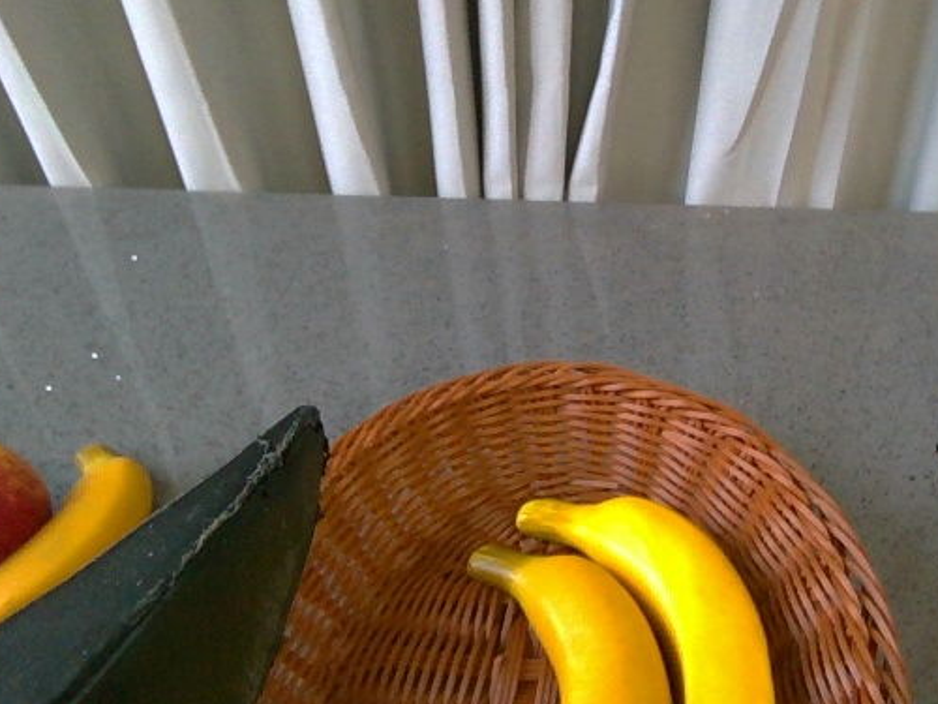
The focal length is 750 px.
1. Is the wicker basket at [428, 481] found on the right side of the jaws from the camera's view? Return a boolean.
false
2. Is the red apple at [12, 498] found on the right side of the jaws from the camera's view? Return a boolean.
false
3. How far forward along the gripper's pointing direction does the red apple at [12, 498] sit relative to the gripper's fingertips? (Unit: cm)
15
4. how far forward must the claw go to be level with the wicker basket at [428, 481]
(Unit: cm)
17
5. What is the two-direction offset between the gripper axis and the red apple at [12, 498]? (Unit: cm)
left: 25, down: 18
